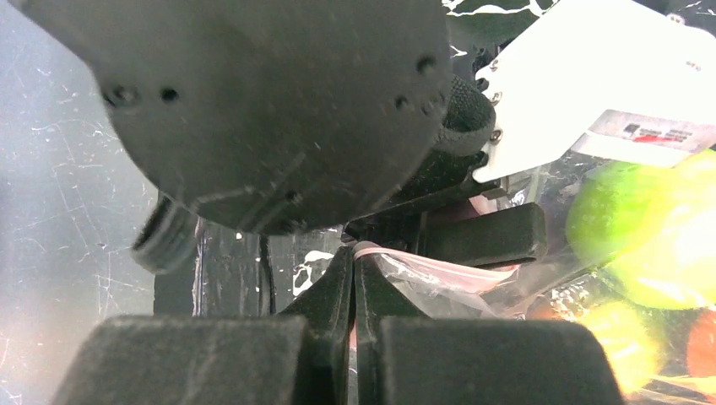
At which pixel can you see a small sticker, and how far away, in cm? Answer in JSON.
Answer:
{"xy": [645, 131], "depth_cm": 11.2}

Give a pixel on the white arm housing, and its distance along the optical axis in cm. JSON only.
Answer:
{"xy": [574, 76], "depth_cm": 11.4}

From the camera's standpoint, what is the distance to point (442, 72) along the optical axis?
0.205ft

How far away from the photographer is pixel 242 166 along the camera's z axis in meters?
0.062

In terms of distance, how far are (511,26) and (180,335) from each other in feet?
1.052

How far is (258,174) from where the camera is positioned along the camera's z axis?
64mm

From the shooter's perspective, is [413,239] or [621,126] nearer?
[621,126]

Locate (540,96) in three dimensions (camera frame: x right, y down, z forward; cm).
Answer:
(6.2, -3.8, 12.4)

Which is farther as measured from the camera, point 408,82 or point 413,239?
point 413,239

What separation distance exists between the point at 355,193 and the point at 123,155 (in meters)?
0.409

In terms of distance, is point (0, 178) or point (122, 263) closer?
point (122, 263)

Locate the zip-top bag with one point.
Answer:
[438,274]

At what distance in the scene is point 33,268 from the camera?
41.9 centimetres

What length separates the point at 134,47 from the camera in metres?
0.047

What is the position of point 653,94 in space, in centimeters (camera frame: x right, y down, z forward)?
(8.4, -3.2, 10.3)

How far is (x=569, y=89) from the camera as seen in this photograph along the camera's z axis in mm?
114

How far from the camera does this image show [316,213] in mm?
73

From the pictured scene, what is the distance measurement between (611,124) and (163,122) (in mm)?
121

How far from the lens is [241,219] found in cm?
7.0

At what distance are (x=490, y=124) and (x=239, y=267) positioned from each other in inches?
10.96
